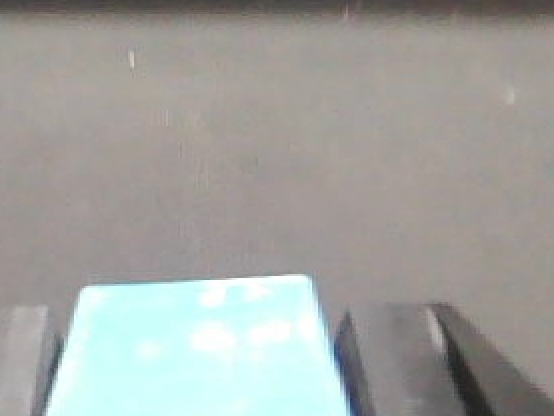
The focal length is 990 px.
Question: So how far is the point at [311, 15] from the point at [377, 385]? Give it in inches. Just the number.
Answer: 31

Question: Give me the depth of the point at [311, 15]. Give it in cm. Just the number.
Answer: 87

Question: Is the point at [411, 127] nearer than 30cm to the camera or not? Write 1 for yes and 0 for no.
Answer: 0

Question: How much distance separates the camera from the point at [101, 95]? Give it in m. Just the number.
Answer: 0.74

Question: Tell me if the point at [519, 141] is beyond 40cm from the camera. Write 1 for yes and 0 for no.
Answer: 1

